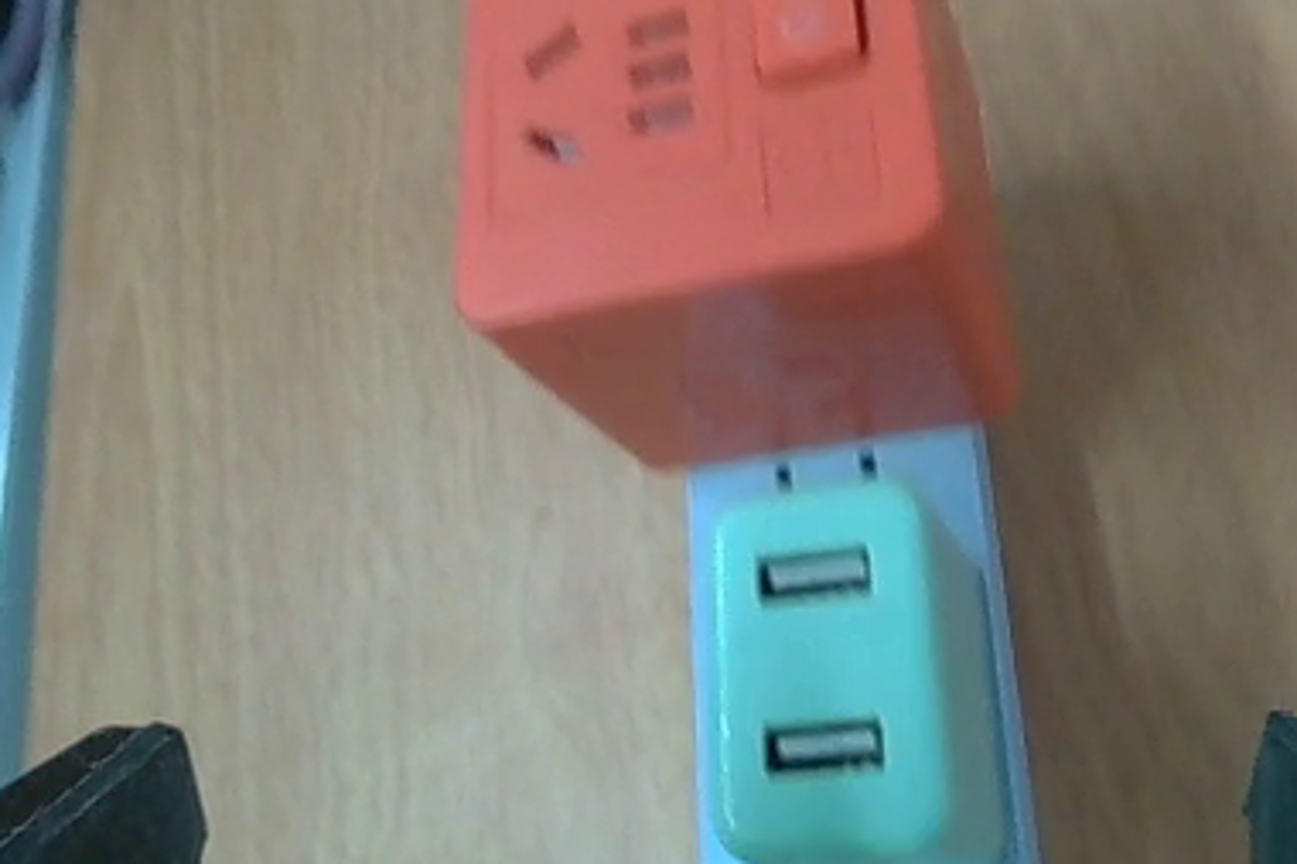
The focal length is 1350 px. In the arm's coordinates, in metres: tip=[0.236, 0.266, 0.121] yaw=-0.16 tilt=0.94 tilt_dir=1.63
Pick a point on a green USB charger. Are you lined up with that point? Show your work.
Green USB charger: pixel (851, 725)
Where the gripper would land if lowered vertically: (843, 852)
Offset right in the picture ≈ 0.001 m
Offset up in the picture ≈ 0.012 m
Picture right, in the arm's axes = (cos(yaw), sin(yaw)) = (cos(-0.16), sin(-0.16)) = (0.987, -0.159)
Picture up, in the arm's axes = (-sin(yaw), cos(yaw)) = (0.159, 0.987)
Move = offset right × picture right + offset up × picture up = 0.001 × (0.987, -0.159) + 0.012 × (0.159, 0.987) = (0.003, 0.012) m
New position = tip + move = (0.236, 0.266) + (0.003, 0.012) = (0.239, 0.278) m
Distance to move = √(0.003² + 0.012²) = 0.012 m
Lined up (within 0.02 m)? 0.012 < 0.02, so yes
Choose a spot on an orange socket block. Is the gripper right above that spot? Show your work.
Orange socket block: pixel (732, 233)
Where the gripper would land if lowered vertically: (843, 852)
Offset right in the picture ≈ -0.007 m
Offset up in the picture ≈ 0.063 m
Picture right, in the arm's axes = (cos(yaw), sin(yaw)) = (cos(-0.16), sin(-0.16)) = (0.987, -0.159)
Picture up, in the arm's axes = (-sin(yaw), cos(yaw)) = (0.159, 0.987)
Move = offset right × picture right + offset up × picture up = -0.007 × (0.987, -0.159) + 0.063 × (0.159, 0.987) = (0.003, 0.063) m
New position = tip + move = (0.236, 0.266) + (0.003, 0.063) = (0.239, 0.329) m
Distance to move = √(0.003² + 0.063²) = 0.063 m
Lined up (within 0.02 m)? 0.063 ≥ 0.02, so no
